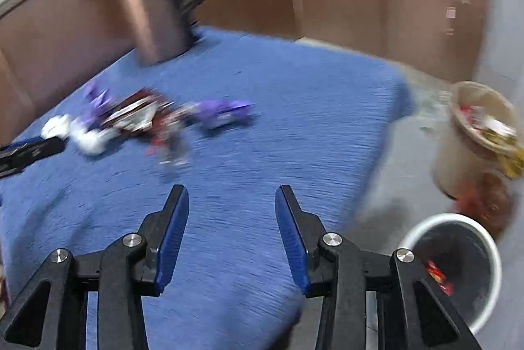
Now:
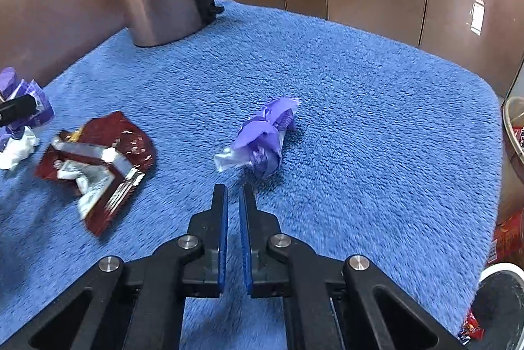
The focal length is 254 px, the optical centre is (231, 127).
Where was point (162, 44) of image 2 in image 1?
[161, 62]
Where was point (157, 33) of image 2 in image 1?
[158, 56]
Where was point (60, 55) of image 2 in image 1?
[80, 71]
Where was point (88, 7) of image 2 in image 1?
[101, 33]
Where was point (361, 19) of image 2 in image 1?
[329, 28]
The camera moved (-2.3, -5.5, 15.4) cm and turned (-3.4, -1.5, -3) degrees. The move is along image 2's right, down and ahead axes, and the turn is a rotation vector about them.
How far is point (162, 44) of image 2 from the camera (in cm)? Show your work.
Same point in image 1: (161, 62)
Lens distortion: too large to triangulate
Depth ≈ 35.2 cm
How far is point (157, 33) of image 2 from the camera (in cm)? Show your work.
Same point in image 1: (158, 56)
Lens distortion: too large to triangulate
Depth ≈ 34.3 cm
